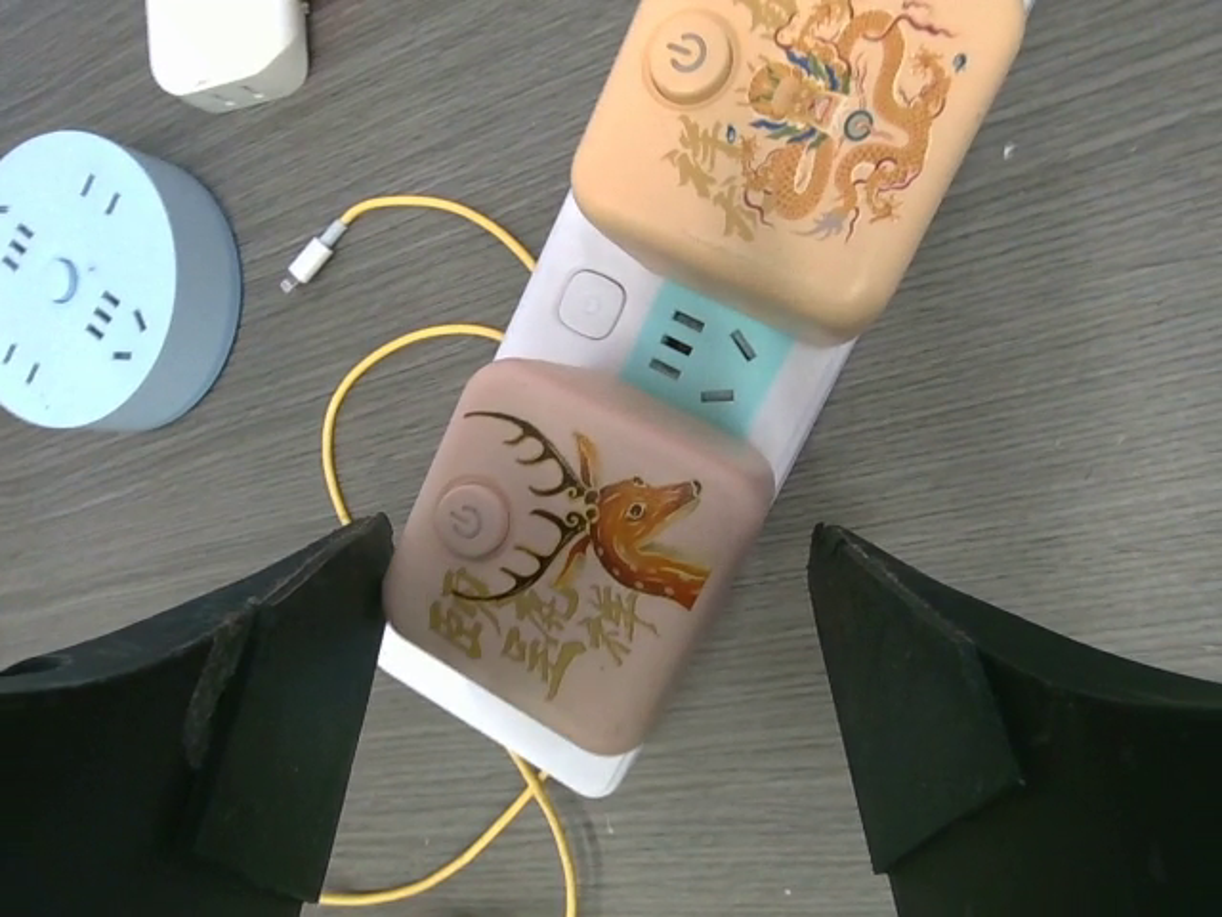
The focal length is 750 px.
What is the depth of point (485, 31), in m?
0.23
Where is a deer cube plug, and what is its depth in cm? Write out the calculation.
Pixel: (583, 526)
Opposite edges: (428, 476), (708, 618)
Apparent size = sqrt((708 - 428)**2 + (618 - 476)**2) = 314 px
Actual size ~ 5.5 cm
Depth = focal length * actual size / apparent size = 750 * 5.5 / 314 = 13.1 cm
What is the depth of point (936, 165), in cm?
10.9
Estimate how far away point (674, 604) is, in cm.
12.2
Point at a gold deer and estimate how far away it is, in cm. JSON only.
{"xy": [621, 514], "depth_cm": 12.3}
